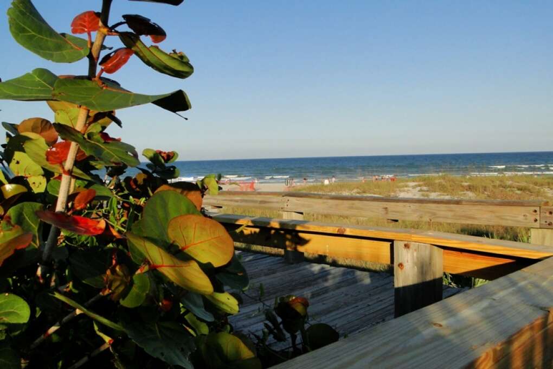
I'd like the distance from the camera to the red sea grape leaf at <172, 266>. Round it.
=> 0.82 metres
Estimate the camera's range to the wooden post at <416, 276>. Round it.
=> 1.57 metres
At what distance from the camera does the spot at pixel <21, 24> appear? Round it.
=> 0.85 metres
Determine whether the spot at pixel <112, 279> or the spot at pixel <426, 239> is closer to the camera.
=> the spot at pixel <112, 279>
Does the spot at pixel <115, 276> sit beyond the 0.5 metres mark from the camera?
=> yes
